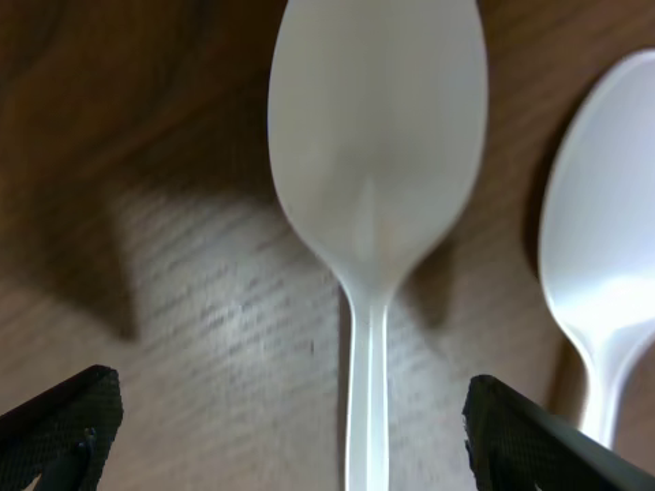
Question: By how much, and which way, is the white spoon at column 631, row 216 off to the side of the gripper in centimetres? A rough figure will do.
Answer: right by 7 centimeters

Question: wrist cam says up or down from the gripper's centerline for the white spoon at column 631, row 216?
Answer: up

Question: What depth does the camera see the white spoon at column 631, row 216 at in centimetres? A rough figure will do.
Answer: around 9 centimeters

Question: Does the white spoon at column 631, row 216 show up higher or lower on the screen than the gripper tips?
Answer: higher

